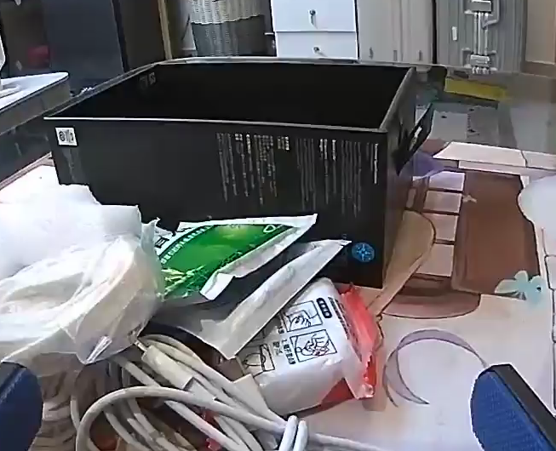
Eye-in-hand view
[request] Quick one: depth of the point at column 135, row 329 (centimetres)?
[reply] The point at column 135, row 329 sits about 13.9 centimetres away.
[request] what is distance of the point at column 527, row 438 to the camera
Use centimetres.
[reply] Looks like 8.0 centimetres.
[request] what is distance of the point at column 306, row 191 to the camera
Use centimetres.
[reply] The point at column 306, row 191 sits about 22.3 centimetres away.
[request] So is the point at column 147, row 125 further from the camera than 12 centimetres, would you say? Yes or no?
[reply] yes
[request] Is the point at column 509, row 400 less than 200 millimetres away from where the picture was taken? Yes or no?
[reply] yes
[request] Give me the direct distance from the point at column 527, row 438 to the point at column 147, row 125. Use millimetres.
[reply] 204 millimetres
